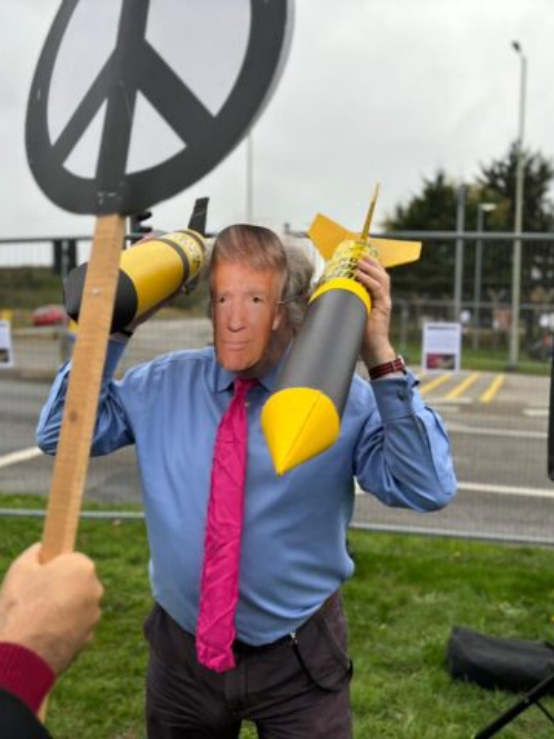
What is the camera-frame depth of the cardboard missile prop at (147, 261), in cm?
149.0
